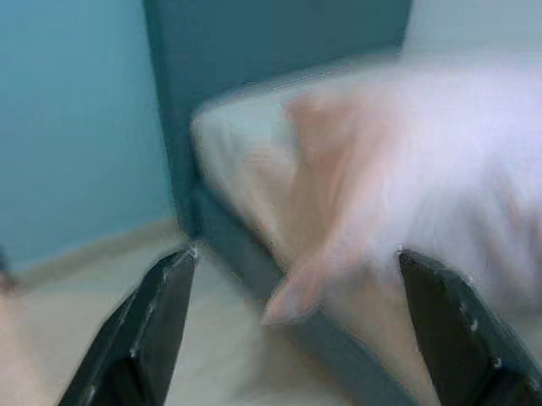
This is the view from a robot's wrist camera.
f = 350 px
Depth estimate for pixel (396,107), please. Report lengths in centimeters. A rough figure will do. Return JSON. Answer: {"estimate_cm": 35}
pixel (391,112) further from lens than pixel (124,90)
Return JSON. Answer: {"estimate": false}
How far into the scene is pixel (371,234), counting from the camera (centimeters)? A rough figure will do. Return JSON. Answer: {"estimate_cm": 27}
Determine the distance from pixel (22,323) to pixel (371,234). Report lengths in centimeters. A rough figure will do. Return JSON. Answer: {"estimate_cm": 94}
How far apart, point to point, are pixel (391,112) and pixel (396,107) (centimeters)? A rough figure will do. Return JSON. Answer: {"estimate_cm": 1}
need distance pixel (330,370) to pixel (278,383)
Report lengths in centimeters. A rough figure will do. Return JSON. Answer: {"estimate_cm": 13}
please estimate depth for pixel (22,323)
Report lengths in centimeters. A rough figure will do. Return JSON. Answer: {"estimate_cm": 84}
